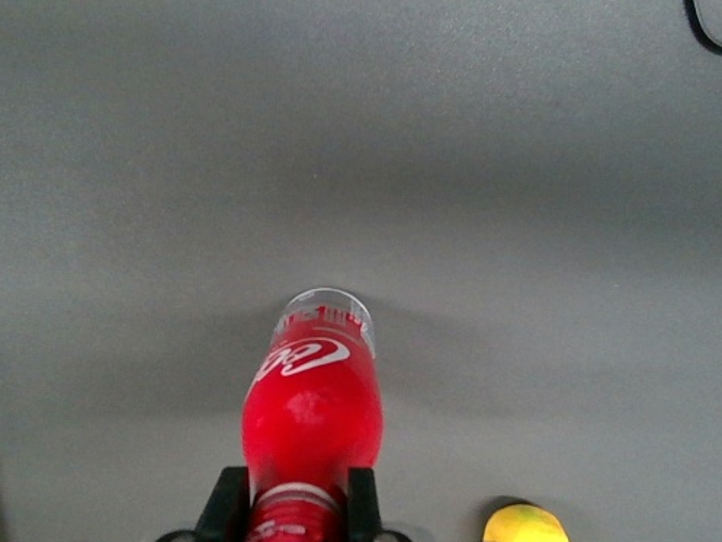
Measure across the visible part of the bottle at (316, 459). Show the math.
Physical size ≈ 4.0 cm
Edges: (245, 458), (376, 461)
Size in the image = √((376 - 245)² + (461 - 458)²) = 131 px
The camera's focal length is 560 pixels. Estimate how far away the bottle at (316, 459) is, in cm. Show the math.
Depth = focal length · physical size / size in the image = 560 · 4.0 / 131 = 17.1 cm
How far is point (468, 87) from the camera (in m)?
0.270
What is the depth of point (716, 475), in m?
0.322
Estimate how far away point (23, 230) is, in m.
0.290
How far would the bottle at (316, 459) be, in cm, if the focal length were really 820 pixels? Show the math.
Depth = focal length · physical size / size in the image = 820 · 4.0 / 131 = 25.0 cm
